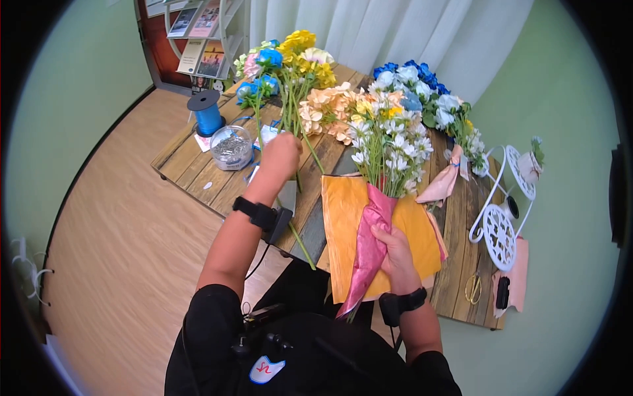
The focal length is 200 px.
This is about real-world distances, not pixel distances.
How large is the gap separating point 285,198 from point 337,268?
17.9 cm

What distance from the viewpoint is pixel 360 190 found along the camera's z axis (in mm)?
470

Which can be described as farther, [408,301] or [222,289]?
[408,301]

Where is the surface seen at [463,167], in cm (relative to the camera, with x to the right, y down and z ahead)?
(46.4, -9.0, 51.0)

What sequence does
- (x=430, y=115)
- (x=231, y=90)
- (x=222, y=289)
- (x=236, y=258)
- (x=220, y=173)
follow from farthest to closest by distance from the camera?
(x=430, y=115), (x=231, y=90), (x=220, y=173), (x=236, y=258), (x=222, y=289)

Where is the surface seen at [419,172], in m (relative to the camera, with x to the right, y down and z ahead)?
(0.290, -0.068, 0.513)

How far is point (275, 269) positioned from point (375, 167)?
2.916ft

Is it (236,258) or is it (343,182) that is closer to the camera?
(236,258)

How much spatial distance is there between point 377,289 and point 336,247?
0.125 metres

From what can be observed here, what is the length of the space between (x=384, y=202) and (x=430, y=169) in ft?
1.007

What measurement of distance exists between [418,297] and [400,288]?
41 mm

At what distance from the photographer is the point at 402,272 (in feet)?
1.060

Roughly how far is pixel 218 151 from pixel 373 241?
1.271 ft

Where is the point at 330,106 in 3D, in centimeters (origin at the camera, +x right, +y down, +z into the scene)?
(3.8, -23.9, 50.2)

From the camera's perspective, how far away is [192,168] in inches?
16.42

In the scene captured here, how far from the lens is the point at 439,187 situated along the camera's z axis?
19.17 inches

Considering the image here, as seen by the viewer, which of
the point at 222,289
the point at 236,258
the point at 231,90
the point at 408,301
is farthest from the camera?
the point at 231,90

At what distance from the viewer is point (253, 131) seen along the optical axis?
501mm

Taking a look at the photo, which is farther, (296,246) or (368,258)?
(296,246)

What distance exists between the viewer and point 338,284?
0.365 m

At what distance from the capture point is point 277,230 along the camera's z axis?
34.9 centimetres

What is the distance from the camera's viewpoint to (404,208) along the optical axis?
46.8cm

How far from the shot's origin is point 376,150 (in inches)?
16.92
